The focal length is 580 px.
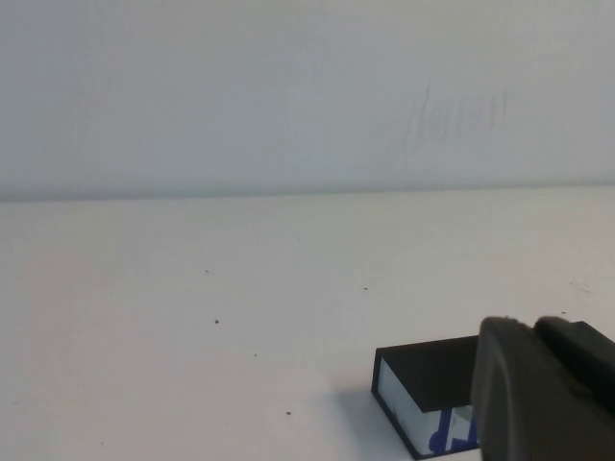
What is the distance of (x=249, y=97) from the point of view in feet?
2.22

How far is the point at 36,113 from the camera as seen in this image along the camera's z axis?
64.0cm

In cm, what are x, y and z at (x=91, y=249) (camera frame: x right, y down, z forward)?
(-21.5, 1.1, 59.1)

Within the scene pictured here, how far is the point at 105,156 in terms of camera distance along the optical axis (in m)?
0.68

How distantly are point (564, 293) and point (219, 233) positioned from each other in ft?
1.14

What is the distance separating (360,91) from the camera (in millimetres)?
699

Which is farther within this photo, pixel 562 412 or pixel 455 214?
pixel 455 214

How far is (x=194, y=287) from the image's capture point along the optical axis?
52.2 centimetres

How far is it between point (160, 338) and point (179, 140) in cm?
30.7

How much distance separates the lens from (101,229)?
2.086 ft

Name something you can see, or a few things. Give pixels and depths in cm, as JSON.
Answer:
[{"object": "pale wall", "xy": [289, 86], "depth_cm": 67.9}]

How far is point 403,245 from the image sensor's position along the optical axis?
0.62 metres

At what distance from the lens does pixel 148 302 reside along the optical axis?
1.638 ft

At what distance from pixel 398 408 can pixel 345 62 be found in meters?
0.44

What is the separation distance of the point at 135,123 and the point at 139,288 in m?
0.23

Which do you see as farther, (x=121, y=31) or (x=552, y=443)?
(x=121, y=31)

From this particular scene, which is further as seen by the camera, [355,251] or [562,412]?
[355,251]

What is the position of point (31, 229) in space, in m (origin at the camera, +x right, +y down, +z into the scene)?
(-0.294, -0.010, 0.631)
